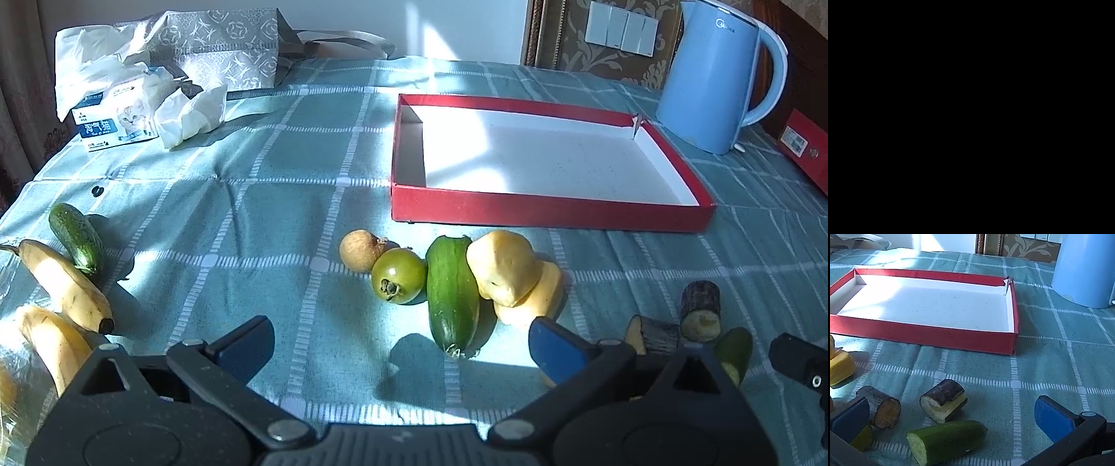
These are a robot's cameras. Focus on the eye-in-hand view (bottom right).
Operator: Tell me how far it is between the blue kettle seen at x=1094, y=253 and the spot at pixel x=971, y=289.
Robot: 25.7 cm
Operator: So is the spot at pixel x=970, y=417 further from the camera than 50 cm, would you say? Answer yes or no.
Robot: No
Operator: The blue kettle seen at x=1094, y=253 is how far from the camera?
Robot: 44.1 cm
